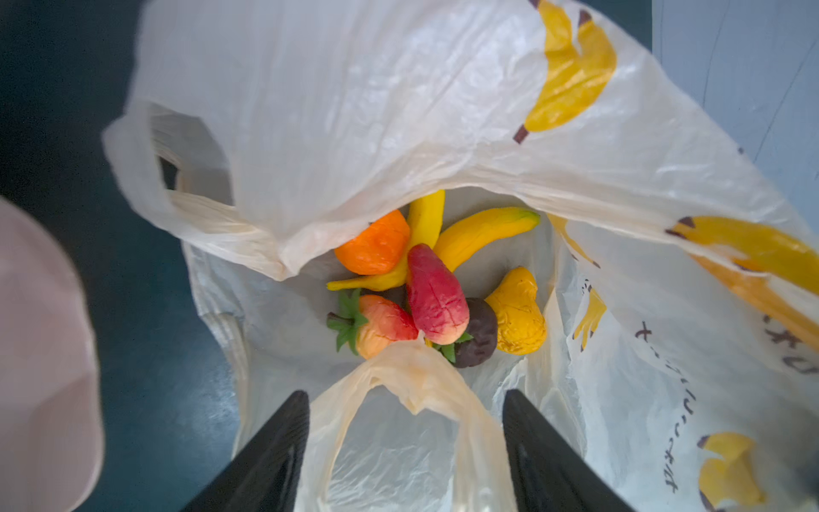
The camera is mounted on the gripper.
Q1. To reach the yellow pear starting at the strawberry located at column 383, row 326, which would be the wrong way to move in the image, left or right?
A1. left

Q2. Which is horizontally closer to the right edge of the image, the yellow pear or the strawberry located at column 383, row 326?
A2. the yellow pear

